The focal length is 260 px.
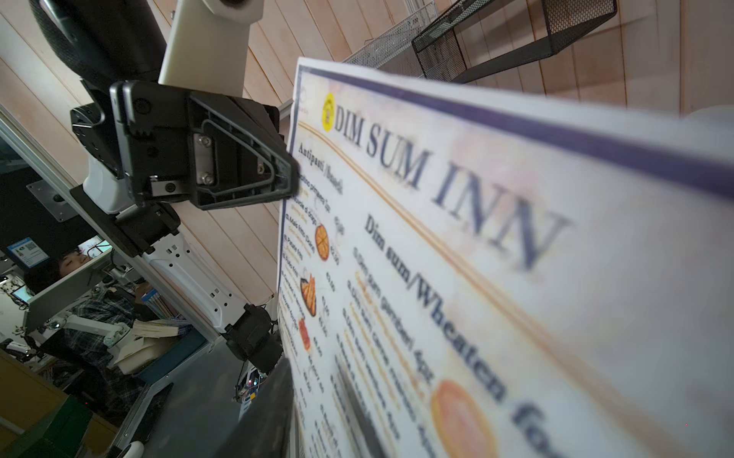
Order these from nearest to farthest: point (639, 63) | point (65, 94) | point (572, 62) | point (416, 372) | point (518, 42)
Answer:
point (416, 372) < point (639, 63) < point (572, 62) < point (518, 42) < point (65, 94)

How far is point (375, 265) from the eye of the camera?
0.246ft

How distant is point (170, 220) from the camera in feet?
1.48

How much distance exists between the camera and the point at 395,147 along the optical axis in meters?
0.06

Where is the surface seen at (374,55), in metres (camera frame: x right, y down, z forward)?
(0.059, -0.412, 0.664)

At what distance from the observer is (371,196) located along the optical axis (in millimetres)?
73

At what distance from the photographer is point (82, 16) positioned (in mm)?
159

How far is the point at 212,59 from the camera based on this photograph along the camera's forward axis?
0.506 ft

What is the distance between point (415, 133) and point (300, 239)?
90 mm

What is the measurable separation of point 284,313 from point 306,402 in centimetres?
5.1

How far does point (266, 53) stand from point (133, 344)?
901mm

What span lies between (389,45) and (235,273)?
0.77 m

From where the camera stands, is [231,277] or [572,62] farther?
[231,277]

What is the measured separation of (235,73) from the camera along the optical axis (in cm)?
16.4

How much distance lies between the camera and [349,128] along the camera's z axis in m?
0.08

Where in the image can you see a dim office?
[60, 296]

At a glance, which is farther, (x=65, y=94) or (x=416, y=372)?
(x=65, y=94)

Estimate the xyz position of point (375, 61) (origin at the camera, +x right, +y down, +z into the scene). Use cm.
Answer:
(6.2, -40.2, 66.9)
